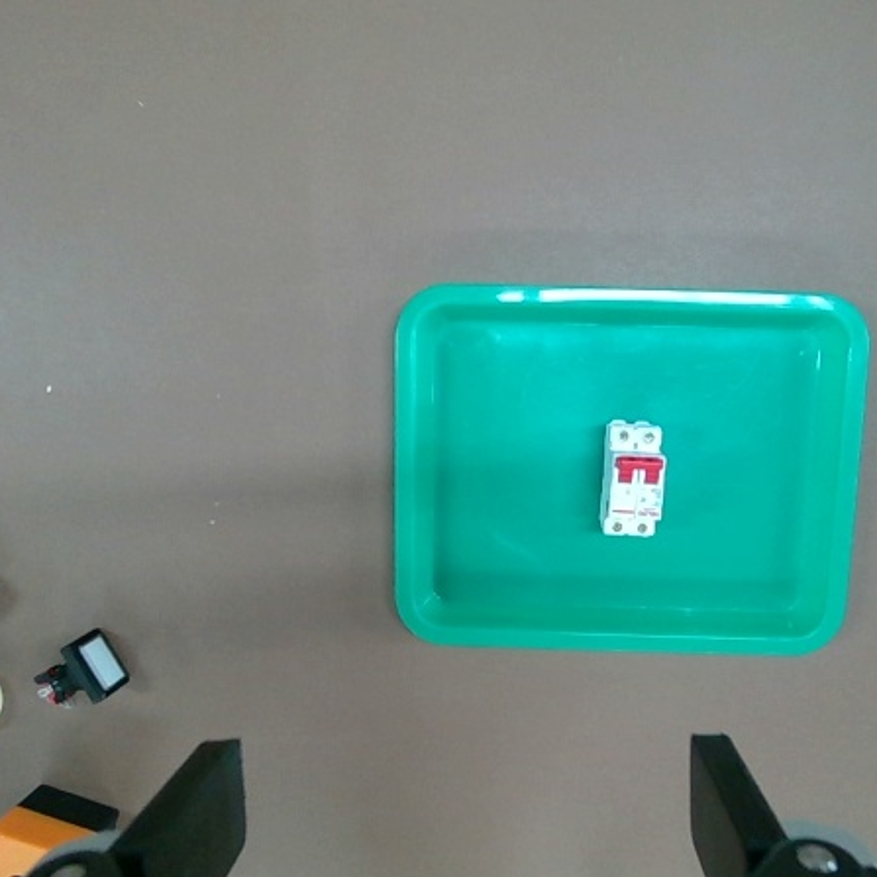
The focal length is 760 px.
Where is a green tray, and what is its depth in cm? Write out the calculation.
Location: (515, 377)
Opposite edges: (395, 464), (856, 476)
Size in the image = √((856 − 395)² + (476 − 464)²) = 461 px
Actual size ≈ 33.4 cm
Depth = focal length × actual size / size in the image = 760 × 33.4 / 461 = 55.1 cm
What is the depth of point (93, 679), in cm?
57.4
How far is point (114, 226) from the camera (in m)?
0.555
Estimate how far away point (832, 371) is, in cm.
54.4
